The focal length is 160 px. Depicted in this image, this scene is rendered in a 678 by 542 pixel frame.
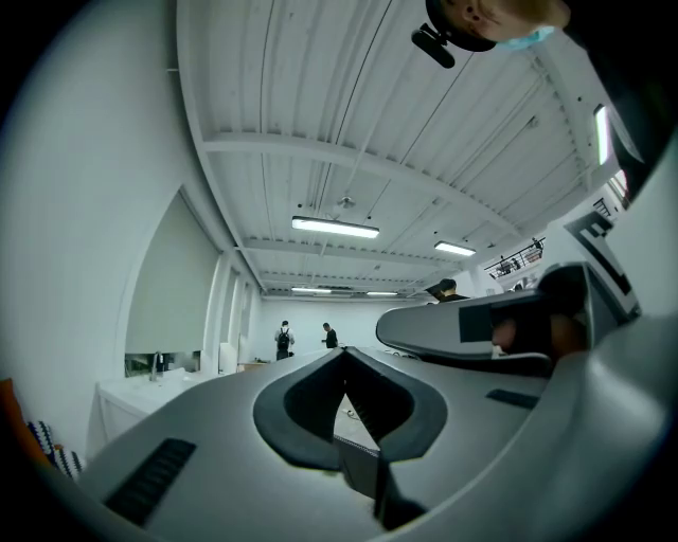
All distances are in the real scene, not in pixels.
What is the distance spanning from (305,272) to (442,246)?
3.350 meters

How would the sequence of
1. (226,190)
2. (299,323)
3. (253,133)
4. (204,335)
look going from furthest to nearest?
(299,323)
(204,335)
(226,190)
(253,133)

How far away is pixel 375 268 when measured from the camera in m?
4.219

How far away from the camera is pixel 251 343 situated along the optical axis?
3.690m

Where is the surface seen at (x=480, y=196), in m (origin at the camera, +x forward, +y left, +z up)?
(1.864, -2.125, 1.150)

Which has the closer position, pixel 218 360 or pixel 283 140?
pixel 283 140

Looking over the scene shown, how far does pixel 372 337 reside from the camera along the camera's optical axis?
480.7cm

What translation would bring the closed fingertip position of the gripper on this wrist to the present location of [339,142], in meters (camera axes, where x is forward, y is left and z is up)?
(1.210, 0.036, 1.322)

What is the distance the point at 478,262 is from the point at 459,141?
3431 mm

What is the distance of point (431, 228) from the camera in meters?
2.685

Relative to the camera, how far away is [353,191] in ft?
6.345

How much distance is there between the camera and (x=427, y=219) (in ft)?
8.077

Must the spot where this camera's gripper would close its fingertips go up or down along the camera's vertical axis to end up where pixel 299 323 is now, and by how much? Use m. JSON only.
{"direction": "down", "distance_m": 1.500}

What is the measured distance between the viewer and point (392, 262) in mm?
3558

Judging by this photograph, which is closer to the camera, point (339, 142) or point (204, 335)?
point (339, 142)

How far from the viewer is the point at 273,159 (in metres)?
1.444

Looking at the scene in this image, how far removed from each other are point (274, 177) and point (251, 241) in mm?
1555

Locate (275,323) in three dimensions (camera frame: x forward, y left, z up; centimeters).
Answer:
(432.7, 193.8, -154.1)

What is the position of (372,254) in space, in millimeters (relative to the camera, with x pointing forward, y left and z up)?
(3447, -658, 356)

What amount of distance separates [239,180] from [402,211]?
2.294 m

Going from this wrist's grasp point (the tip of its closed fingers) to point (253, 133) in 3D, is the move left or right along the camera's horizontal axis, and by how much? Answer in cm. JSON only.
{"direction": "left", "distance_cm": 85.3}

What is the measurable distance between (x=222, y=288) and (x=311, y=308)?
276.5 cm

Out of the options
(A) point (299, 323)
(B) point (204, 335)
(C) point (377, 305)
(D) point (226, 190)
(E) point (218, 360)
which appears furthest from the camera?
(C) point (377, 305)

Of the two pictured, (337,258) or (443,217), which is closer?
(443,217)

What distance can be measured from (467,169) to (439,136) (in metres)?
0.677

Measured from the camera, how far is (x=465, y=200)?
1.792 metres

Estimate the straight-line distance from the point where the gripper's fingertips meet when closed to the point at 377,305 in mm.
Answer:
5376
